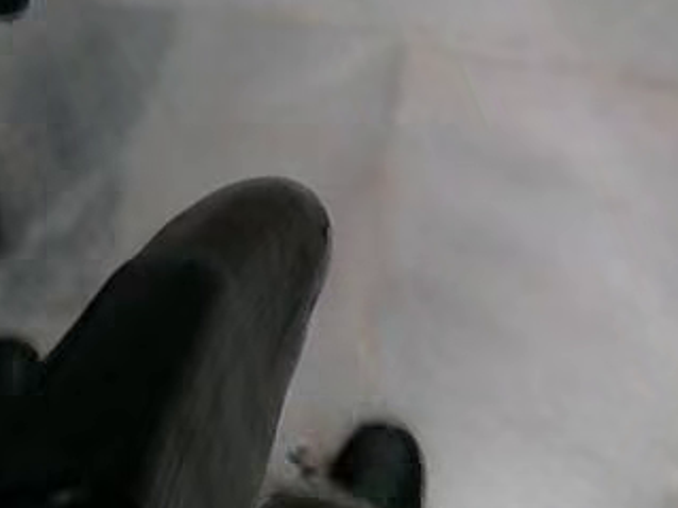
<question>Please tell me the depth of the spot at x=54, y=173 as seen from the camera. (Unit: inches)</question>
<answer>27.3 inches</answer>
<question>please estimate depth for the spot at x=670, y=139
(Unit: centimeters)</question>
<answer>64.2 centimeters</answer>
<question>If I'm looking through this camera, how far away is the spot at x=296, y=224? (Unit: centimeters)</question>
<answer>9.7 centimeters</answer>
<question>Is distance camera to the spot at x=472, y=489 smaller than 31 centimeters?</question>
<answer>No</answer>
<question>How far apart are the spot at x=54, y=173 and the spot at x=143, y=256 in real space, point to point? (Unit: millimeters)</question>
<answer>646 millimeters</answer>
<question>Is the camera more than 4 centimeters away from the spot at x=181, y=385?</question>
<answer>Yes</answer>
